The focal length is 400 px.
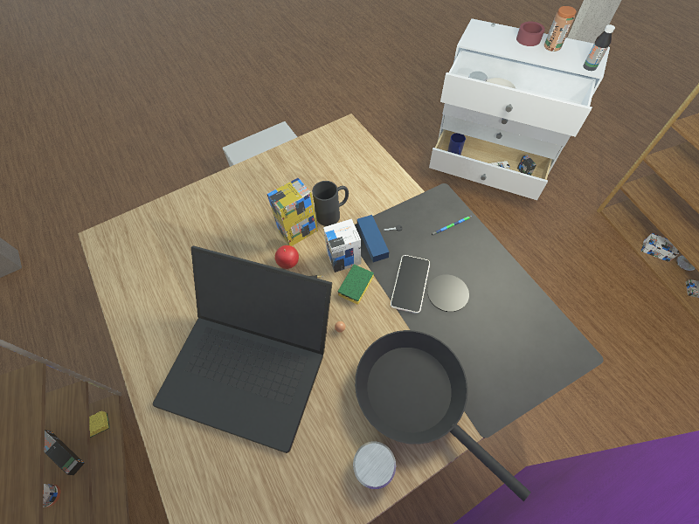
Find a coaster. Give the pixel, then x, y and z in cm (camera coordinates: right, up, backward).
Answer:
(448,293), at (24.9, -7.8, -101.0)

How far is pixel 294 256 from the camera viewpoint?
3.388ft

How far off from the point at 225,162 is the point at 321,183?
5.005 ft

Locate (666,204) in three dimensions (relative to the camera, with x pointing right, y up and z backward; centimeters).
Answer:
(148.6, 26.8, -188.5)

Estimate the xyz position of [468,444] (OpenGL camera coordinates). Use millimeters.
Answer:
(234, -360, -790)

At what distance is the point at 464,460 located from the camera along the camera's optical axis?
5.079ft

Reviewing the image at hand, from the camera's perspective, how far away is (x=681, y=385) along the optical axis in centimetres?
166.4

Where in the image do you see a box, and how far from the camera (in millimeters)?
(294,211), 999 millimeters

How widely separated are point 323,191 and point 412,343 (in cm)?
47.2

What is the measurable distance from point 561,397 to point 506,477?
1091 mm

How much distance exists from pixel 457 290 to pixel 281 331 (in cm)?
44.6

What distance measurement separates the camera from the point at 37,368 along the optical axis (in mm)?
1291

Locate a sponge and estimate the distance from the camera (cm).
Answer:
(356, 284), 101.0 cm

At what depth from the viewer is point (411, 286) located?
3.343 feet

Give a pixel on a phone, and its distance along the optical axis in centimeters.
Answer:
(410, 284), 102.2 centimeters

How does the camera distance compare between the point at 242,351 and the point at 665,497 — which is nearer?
the point at 665,497

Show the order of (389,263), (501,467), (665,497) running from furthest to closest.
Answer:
(389,263)
(501,467)
(665,497)

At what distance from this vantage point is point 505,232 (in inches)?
81.79

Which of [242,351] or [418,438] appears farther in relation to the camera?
[242,351]

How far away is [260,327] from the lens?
945 millimetres

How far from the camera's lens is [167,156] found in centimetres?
243.6
